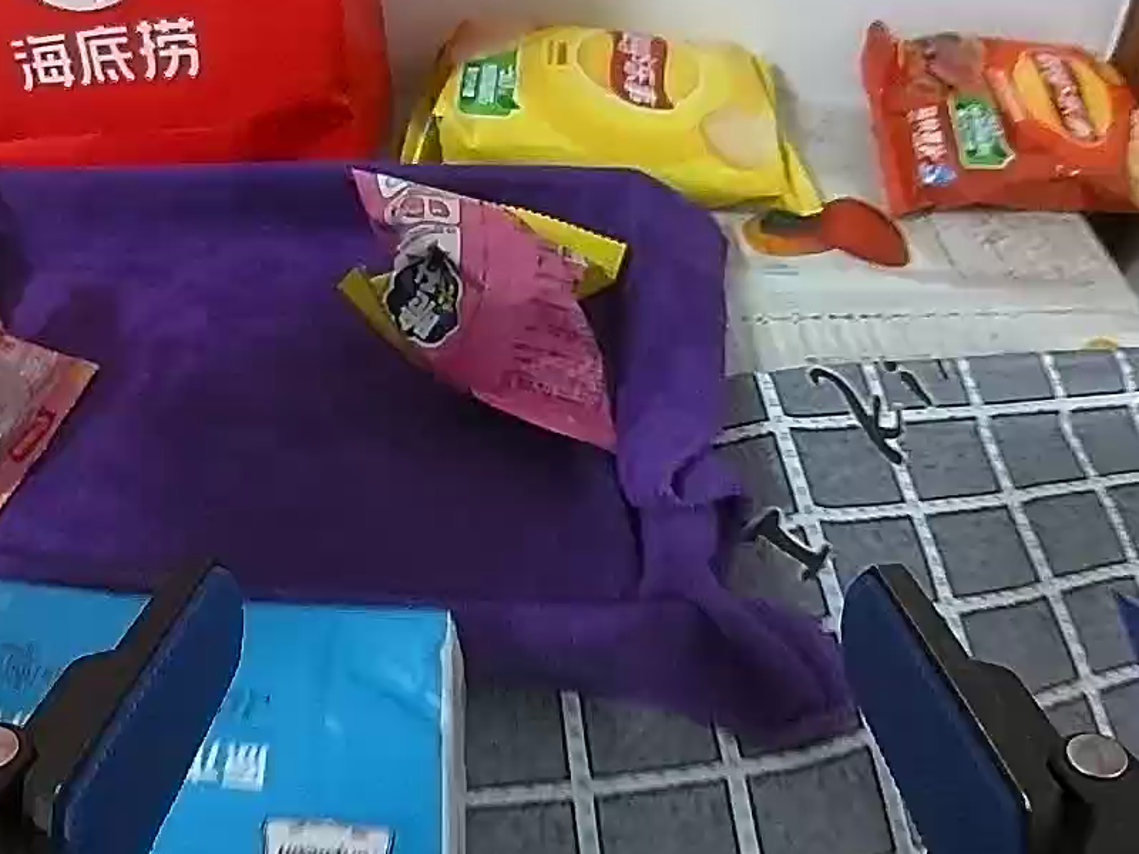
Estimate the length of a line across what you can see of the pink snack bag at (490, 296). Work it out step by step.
Physical size ≈ 5.8 cm
Edges: (447, 382), (528, 222)
Size in the image = √((528 − 447)² + (382 − 222)²) = 179 px
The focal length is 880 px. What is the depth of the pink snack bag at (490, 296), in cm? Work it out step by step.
Distance = focal length × physical size / size in the image = 880 × 5.8 / 179 = 28.5 cm
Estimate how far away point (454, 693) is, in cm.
18.8
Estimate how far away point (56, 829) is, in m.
0.060
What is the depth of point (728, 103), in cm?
40.8
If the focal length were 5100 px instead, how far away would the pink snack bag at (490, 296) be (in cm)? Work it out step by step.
Distance = focal length × physical size / size in the image = 5100 × 5.8 / 179 = 165.3 cm
